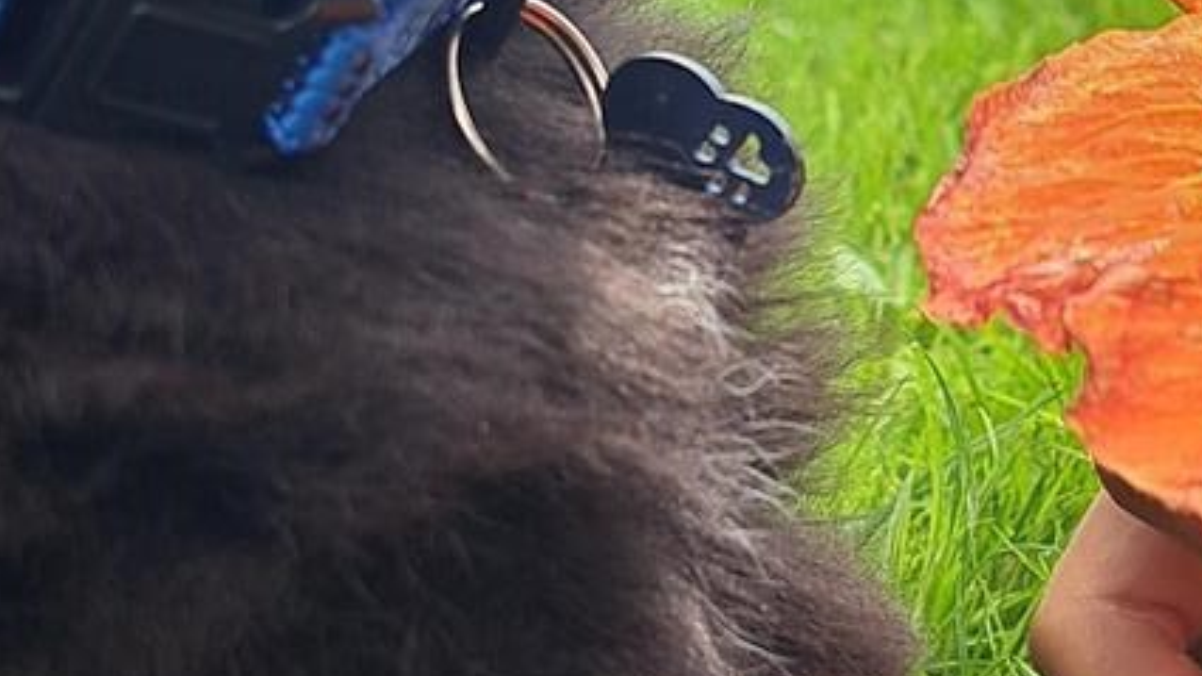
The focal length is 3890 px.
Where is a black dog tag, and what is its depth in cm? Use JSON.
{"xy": [699, 137], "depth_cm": 40.0}
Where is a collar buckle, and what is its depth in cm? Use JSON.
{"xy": [148, 38], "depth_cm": 34.7}
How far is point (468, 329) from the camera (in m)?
0.356
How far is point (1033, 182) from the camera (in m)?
0.333
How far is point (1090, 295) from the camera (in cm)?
32.2
